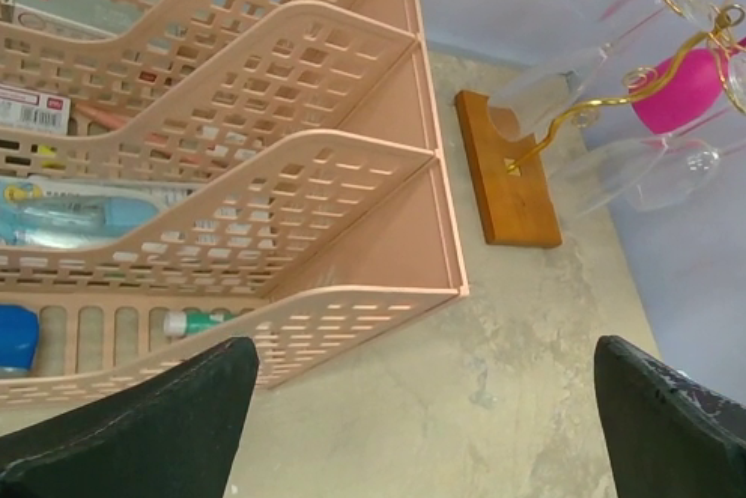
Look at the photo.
Operator: What forward advance puts the fingertips level with the rack located at <316, 233>? Tell me briefly.
Robot: Looks like 20 centimeters.
Operator: Operator question: is the rack located at <316, 233> on the right of the gripper? Answer yes or no.
Robot: no
